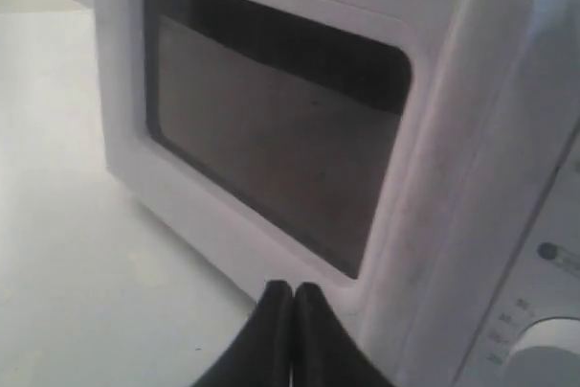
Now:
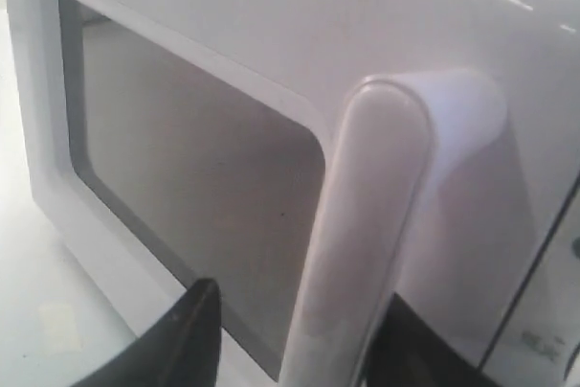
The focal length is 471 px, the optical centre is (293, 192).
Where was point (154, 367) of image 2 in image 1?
on the gripper
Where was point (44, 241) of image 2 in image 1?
[115, 201]
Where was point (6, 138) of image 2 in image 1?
[58, 120]
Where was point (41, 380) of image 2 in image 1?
[140, 304]
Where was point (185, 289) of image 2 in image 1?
[262, 215]
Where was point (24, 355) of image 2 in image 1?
[121, 286]
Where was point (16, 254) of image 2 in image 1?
[94, 212]
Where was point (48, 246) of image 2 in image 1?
[119, 205]
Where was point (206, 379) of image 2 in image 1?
on the gripper
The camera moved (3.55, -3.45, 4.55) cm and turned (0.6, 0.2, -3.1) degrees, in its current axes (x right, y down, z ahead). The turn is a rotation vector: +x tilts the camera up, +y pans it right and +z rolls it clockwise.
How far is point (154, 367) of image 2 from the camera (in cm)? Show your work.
Match in image 1: it moves with the camera, so can't triangulate
Depth by eye ~ 7.6 cm
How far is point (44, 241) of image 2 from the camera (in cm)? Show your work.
Match in image 1: (115, 201)
Lens distortion: small
Corrected for the turn = (115, 201) rotated by (-0.6, -0.2, 3.1) degrees = (113, 196)
Shift in x = 113 - 44 = 69 px
Pixels from centre = 113 - 293 = -180 px
Depth = (focal length * move right - pixels from centre * move ahead) / shift = (471 * 3.55 - (-180) * 4.55) / 69 = (1672.05 - (-819)) / 69 = 2491.05 / 69 = 36.1 cm
